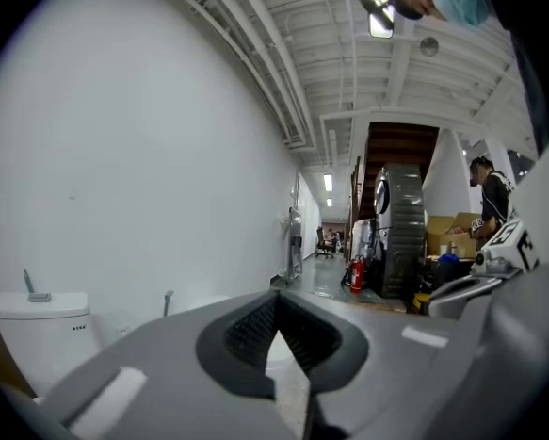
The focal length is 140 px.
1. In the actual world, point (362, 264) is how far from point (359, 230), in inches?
36 inches
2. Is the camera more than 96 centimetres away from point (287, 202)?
yes
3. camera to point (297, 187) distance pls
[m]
2.82 metres
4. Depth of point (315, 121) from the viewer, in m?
1.95 metres
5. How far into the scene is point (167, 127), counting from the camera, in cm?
55 centimetres
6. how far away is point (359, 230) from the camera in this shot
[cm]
233 centimetres
